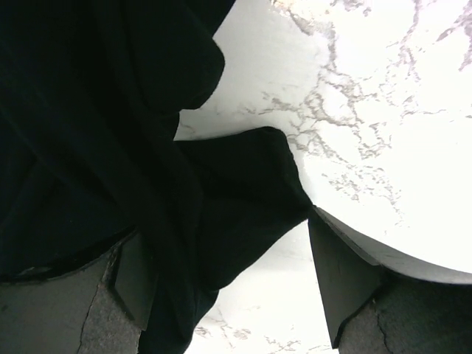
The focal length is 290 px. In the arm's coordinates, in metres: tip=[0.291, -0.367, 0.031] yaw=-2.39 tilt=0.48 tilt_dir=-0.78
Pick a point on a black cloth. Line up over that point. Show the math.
Black cloth: at (100, 75)
Spot straight below the gripper: (237, 208)
Offset right in the image ≈ -0.056 m
Offset up in the image ≈ 0.069 m
Image right, in the arm's axes = (cos(yaw), sin(yaw)) = (cos(-2.39), sin(-2.39)) = (-0.731, -0.683)
Image up, in the arm's axes = (-sin(yaw), cos(yaw)) = (0.683, -0.731)
Move = offset right × image right + offset up × image up = -0.056 × (-0.731, -0.683) + 0.069 × (0.683, -0.731) = (0.088, -0.012) m
New position = tip + move = (0.291, -0.367) + (0.088, -0.012) = (0.379, -0.379) m
Distance to move = √(0.088² + (-0.012)²) = 0.089 m
Already lined up (within 0.02 m)? 0.089 ≥ 0.02, so no
